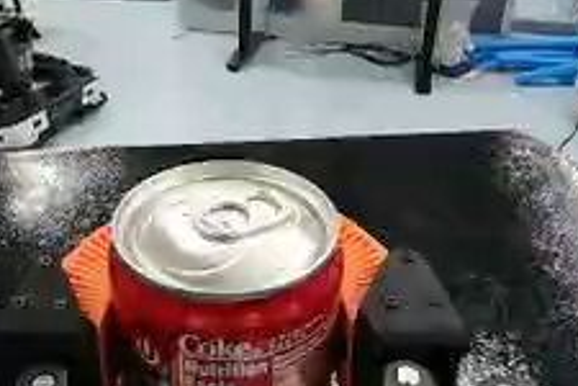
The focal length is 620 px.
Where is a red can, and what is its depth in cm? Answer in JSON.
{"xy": [222, 245], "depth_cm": 14.5}
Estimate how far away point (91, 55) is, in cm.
317.7
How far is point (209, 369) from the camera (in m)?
0.14
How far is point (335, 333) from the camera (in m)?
0.15
